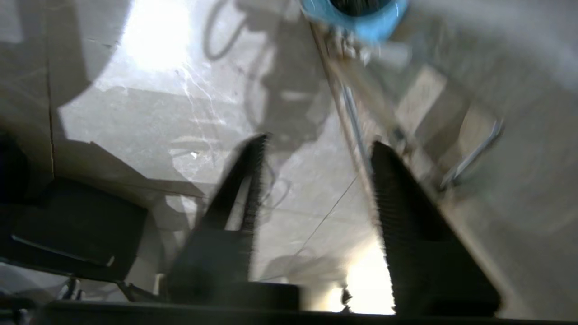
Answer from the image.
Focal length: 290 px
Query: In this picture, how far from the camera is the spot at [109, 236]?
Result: It's roughly 44.8 centimeters from the lens.
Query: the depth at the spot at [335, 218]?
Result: 77.7 centimeters.
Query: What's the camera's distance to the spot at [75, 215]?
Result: Close to 42.4 centimeters.
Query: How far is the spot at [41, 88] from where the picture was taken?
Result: The camera is 44.3 centimeters from the spot at [41, 88].
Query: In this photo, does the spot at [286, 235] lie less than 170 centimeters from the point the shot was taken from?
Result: yep
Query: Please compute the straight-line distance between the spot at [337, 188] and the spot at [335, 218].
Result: Somewhere around 11.8 centimeters.
